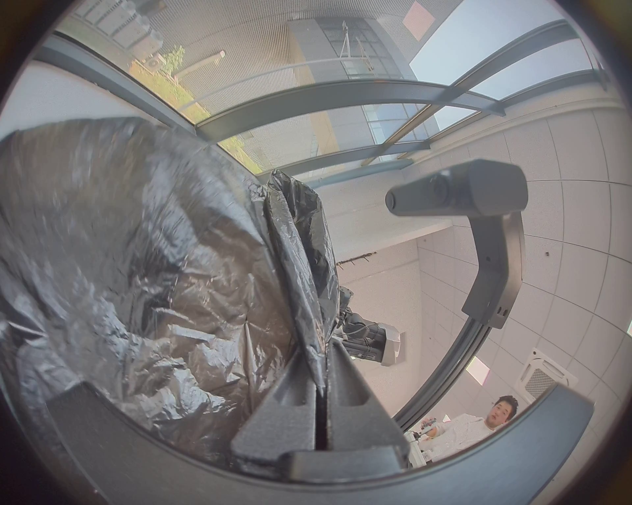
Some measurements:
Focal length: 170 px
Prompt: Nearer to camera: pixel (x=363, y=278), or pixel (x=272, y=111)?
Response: pixel (x=272, y=111)

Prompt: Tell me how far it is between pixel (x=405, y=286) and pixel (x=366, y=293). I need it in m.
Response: 0.91

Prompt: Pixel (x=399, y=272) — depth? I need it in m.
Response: 3.58

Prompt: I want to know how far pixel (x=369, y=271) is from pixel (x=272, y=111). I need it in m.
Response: 3.41

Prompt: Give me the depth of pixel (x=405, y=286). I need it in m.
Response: 3.60

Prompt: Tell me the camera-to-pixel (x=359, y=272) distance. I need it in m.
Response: 3.66

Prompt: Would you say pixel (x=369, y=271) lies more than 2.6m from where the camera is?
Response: Yes.

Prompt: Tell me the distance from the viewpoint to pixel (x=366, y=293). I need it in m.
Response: 3.69

